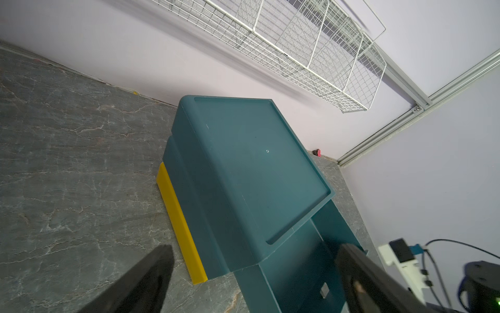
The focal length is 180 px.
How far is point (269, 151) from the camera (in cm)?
26.0
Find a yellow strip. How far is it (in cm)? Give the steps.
Location: (183, 234)
Opposite edges: (158, 171), (200, 282)
Apparent span = √((200 - 158)² + (282 - 171)²) = 119 px
Real span ≈ 19.5 cm
Distance from the camera = focal length × real span / apparent span = 180 × 19.5 / 119 = 29.5 cm
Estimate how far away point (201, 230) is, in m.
0.25
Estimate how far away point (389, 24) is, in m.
0.43
